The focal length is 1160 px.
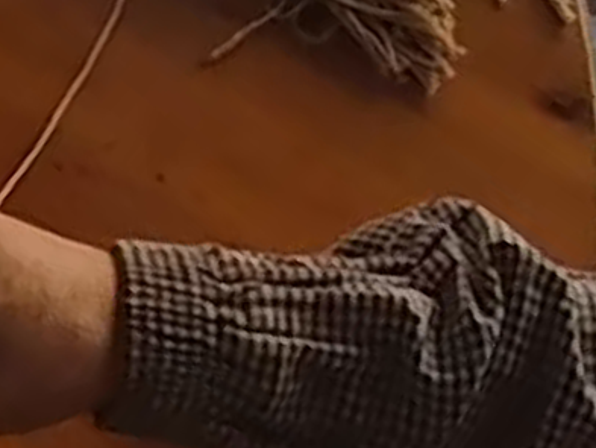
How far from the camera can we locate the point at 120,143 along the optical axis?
476 mm

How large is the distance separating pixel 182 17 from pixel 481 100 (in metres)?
0.136

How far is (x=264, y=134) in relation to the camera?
1.576ft

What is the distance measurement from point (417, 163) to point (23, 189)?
0.157 meters

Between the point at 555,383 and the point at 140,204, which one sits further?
the point at 140,204

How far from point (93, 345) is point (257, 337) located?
4.6cm

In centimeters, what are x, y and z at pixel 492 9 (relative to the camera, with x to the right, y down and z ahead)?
(8.8, -9.7, 51.8)

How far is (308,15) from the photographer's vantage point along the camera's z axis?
50.9 centimetres

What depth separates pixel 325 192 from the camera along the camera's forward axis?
46.6 cm

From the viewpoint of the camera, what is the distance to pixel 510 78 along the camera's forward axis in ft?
1.634

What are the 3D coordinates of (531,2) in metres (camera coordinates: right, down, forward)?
(0.107, -0.101, 0.524)

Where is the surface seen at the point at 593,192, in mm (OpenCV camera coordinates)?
(120, -13, 469)

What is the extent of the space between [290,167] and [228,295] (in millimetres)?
143

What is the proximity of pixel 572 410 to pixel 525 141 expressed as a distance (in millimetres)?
159

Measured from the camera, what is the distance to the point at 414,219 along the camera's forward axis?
400 millimetres

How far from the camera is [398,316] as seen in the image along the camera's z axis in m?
0.346

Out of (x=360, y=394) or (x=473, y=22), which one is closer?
(x=360, y=394)

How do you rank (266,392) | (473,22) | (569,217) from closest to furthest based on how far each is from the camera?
1. (266,392)
2. (569,217)
3. (473,22)

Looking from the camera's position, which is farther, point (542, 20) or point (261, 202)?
point (542, 20)

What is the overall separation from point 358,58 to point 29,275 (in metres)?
0.227

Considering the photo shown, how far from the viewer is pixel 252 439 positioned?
34.8 cm

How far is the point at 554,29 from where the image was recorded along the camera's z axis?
0.517 meters

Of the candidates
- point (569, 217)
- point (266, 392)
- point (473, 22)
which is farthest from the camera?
point (473, 22)
